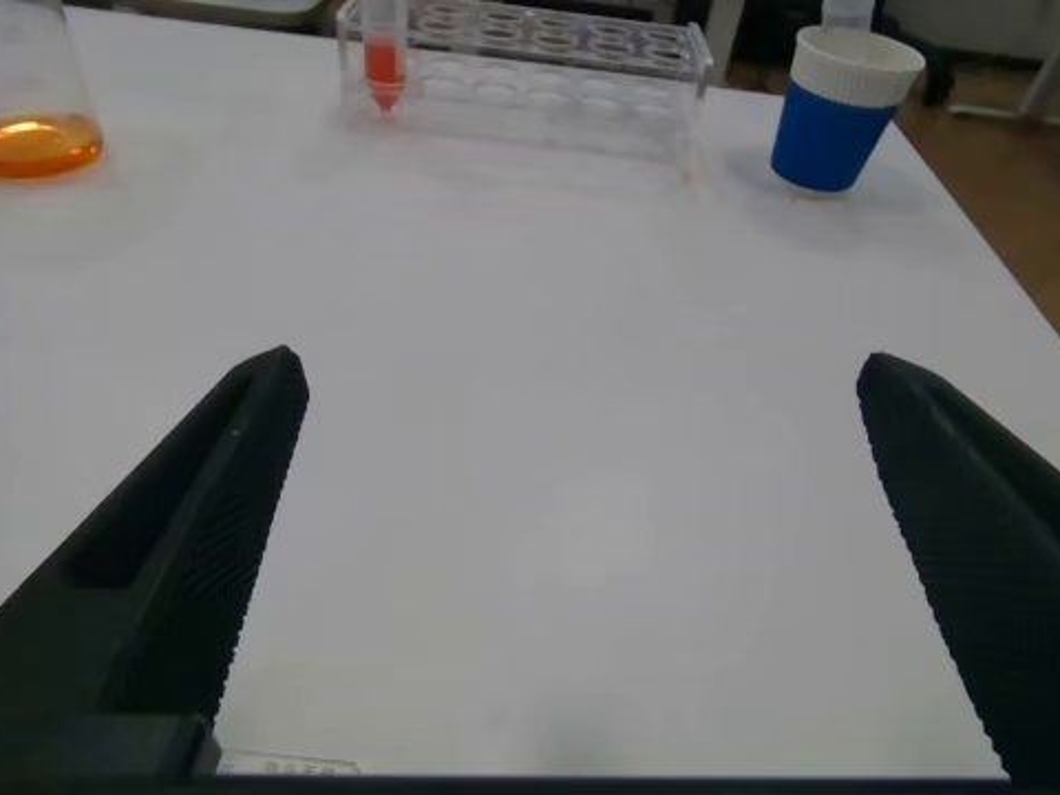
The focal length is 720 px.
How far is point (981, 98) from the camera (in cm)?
288.1
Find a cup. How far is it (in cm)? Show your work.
Position in the image: (855, 69)
Endpoints: (786, 99), (887, 121)
Apparent span = sqrt((887 - 786)^2 + (121 - 99)^2) = 103 px
True span: about 6.3 cm
Depth = focal length * true span / apparent span = 720 * 6.3 / 103 = 44.0 cm
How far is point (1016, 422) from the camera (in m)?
0.345
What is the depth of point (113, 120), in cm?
47.4
